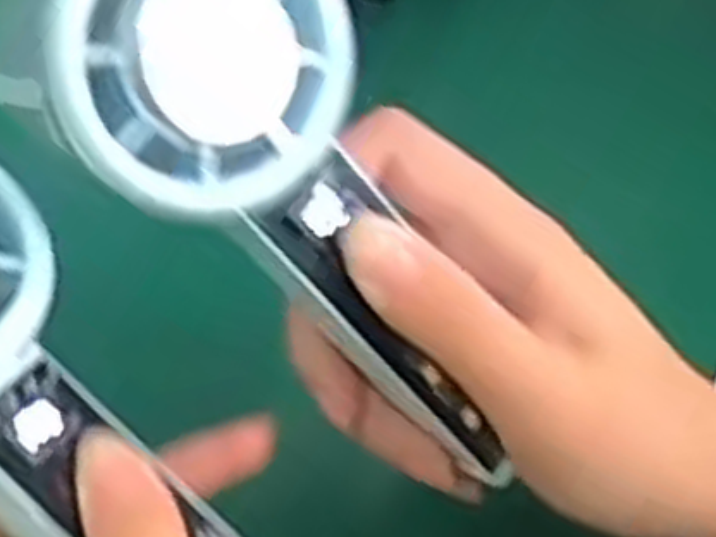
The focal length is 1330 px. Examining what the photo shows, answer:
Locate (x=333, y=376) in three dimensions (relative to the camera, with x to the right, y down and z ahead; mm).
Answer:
(-6, 25, 307)

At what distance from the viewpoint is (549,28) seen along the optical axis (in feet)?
1.67

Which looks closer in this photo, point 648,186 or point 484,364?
point 484,364

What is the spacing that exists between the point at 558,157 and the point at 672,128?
0.04m

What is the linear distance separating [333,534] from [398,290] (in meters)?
0.12

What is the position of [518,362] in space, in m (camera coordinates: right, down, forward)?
(0.035, 0.020, 0.285)

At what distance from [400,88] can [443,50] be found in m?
0.02

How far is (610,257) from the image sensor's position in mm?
538

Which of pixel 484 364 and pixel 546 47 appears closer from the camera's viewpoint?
pixel 484 364

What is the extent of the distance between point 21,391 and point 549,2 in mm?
303

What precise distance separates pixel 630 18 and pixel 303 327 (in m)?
0.25

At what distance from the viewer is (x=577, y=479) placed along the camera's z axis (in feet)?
0.97

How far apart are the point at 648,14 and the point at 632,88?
0.03 m

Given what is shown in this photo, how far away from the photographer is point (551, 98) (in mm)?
520

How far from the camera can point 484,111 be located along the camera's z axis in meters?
0.52

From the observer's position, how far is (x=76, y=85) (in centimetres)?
23.4

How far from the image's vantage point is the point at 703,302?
0.53 metres

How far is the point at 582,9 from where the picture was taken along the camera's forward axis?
0.51 metres

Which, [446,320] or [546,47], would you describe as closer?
[446,320]

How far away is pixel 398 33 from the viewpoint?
0.51 metres

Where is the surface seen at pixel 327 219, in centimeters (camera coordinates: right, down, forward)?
(-0.6, -1.0, 27.1)
